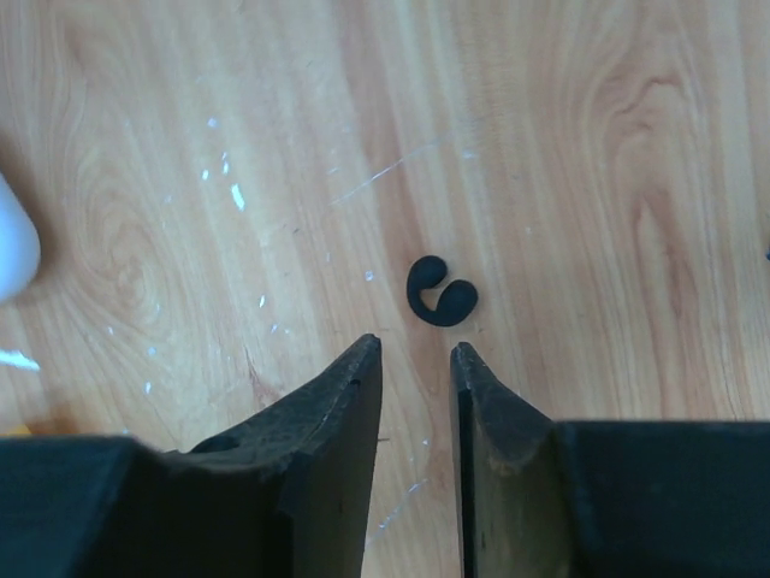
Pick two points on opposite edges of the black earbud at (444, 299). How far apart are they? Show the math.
Real span ≈ 2.6 cm
Endpoints: (409, 270), (465, 317)
Span in pixels = √((465 - 409)² + (317 - 270)²) = 73 px
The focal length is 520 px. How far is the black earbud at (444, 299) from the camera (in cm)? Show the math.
Distance from the camera = focal length × real span / span in pixels = 520 × 2.6 / 73 = 18.5 cm
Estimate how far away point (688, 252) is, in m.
0.197
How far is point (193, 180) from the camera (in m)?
0.181
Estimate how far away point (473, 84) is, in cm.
18.2
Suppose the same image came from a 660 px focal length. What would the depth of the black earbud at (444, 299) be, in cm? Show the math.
Distance from the camera = focal length × real span / span in pixels = 660 × 2.6 / 73 = 23.5 cm
